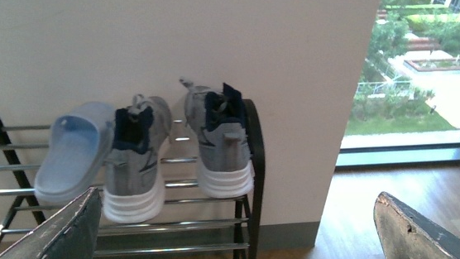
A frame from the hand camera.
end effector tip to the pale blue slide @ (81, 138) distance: 44 centimetres.
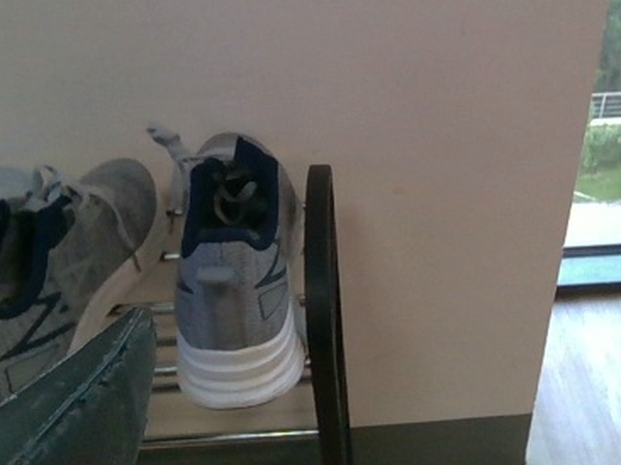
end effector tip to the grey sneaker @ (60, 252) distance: 41 centimetres.
